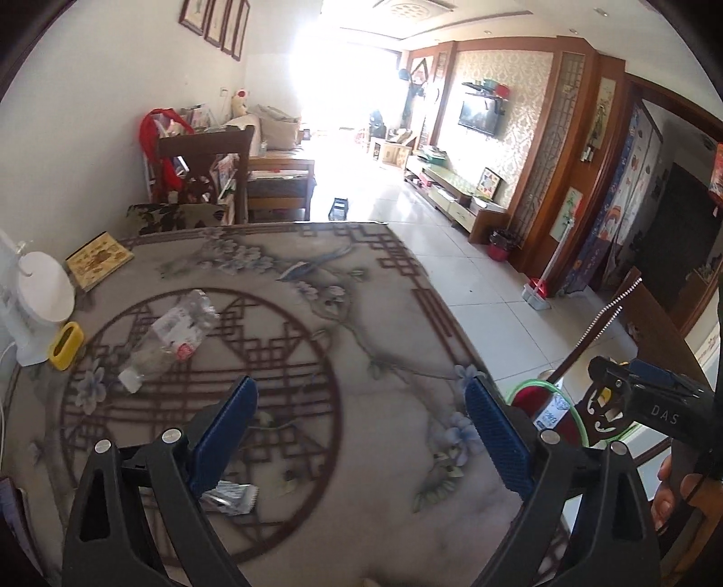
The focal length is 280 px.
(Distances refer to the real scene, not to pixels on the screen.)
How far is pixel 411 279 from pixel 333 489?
1.331ft

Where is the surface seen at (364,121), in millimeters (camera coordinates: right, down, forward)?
(60, -3347, 4304)

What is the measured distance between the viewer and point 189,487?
1.89 inches

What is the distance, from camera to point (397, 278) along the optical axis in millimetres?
534

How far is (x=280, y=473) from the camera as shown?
24.4 cm

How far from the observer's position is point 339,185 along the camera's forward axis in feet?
10.129

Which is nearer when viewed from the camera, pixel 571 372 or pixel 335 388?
pixel 335 388

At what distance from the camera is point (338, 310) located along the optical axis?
0.443 metres

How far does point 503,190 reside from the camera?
7.892ft

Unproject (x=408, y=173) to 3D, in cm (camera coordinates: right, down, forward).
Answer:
(67.0, -186.2, 361.5)

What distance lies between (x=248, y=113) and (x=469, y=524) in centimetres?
363.6

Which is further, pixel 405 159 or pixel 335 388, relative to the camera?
pixel 405 159

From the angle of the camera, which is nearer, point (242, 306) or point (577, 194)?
point (242, 306)

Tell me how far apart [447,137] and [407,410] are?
390.4cm

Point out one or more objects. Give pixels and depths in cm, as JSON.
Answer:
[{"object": "crushed bottle", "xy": [172, 334], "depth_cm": 28.7}, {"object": "small wrapper", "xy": [231, 497], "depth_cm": 19.7}, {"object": "table", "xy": [371, 325], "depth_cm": 42.9}]

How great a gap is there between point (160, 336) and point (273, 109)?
3564 mm

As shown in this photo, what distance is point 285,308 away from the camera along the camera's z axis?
42.7 centimetres

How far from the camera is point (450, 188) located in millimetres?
2749
